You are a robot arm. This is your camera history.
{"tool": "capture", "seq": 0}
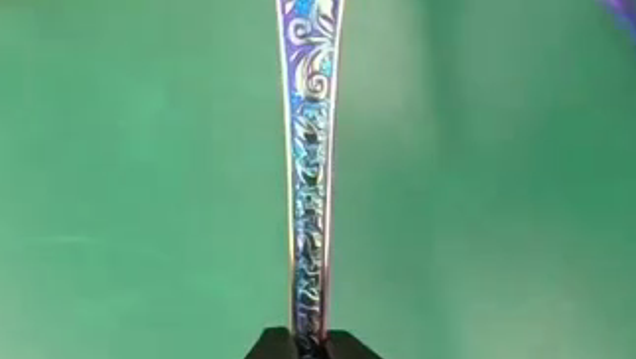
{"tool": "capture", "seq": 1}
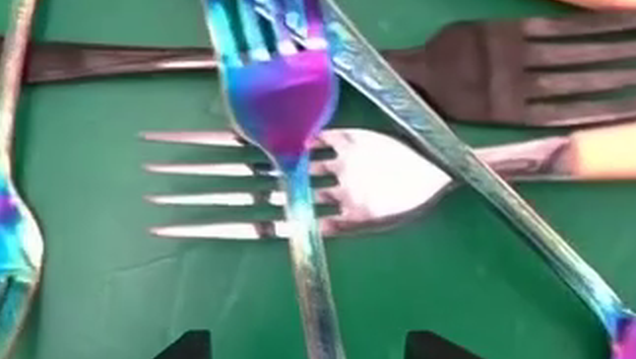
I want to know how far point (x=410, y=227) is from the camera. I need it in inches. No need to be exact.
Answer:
6
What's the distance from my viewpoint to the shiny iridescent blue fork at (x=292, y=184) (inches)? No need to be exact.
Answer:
5
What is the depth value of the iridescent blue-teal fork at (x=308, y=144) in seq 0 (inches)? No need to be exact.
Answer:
4
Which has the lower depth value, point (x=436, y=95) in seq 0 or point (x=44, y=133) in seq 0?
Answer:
point (x=436, y=95) in seq 0
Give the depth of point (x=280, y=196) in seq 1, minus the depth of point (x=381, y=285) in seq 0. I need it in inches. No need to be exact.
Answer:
-1
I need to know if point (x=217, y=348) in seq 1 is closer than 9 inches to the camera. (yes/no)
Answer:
yes
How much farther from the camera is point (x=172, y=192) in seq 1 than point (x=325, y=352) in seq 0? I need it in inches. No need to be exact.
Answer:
2
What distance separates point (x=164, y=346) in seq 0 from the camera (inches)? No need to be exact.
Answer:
8
